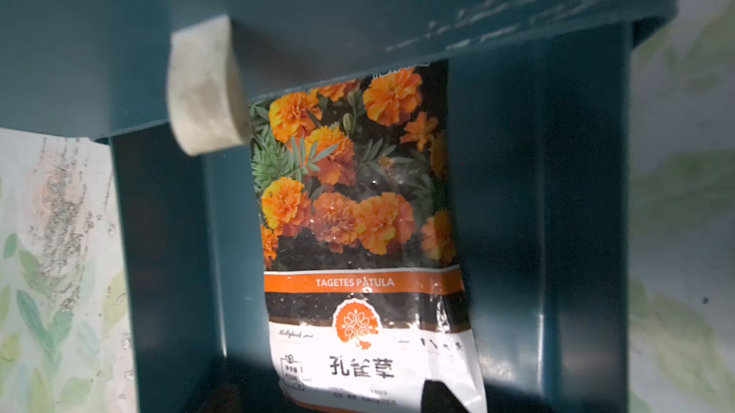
Please say whether the drawer at 540,216 lies to the right of the robot's hand. True or false?

true

Please say whether the marigold bag at 360,241 lies to the right of the robot's hand. True or false?

true

how far forward along the approach axis is the marigold bag at 360,241 relative to the finger tips
Report lengths in centimetres. A rough figure will do. Write numbers in words.

seven centimetres

From the tips of the fingers, how far forward along the approach axis is the drawer at 540,216 (centimetres)? A rough figure will do. Write numbers in words.

six centimetres

